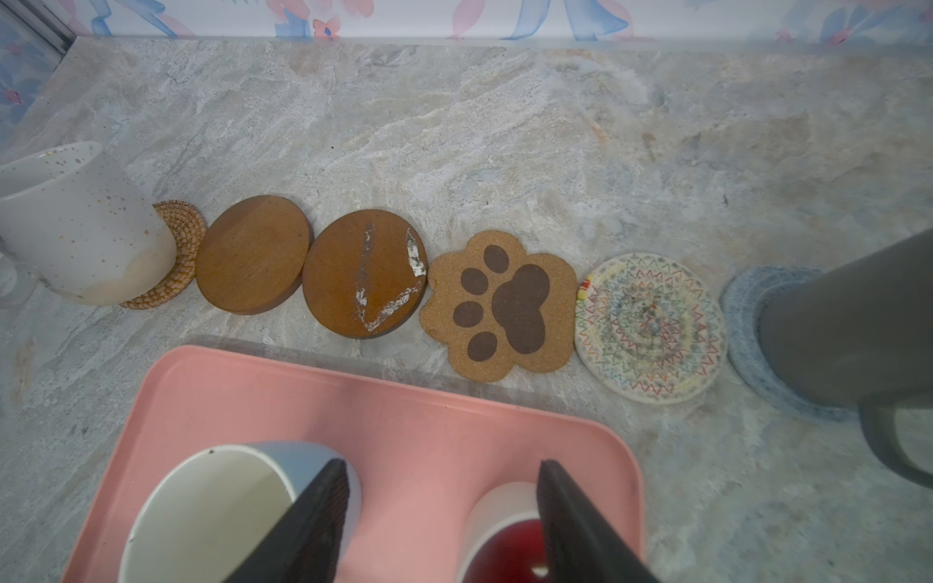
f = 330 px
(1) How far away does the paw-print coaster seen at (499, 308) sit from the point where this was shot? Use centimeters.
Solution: It's roughly 26.8 cm from the lens.
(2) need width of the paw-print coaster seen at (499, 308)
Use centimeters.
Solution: The paw-print coaster seen at (499, 308): about 11.9 cm.
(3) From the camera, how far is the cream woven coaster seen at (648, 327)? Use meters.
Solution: It's about 0.246 m away.
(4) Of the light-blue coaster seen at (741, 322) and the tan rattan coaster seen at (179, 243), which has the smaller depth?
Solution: The light-blue coaster is nearer.
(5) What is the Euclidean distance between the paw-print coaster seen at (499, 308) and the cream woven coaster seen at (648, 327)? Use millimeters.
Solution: Close to 112 mm.
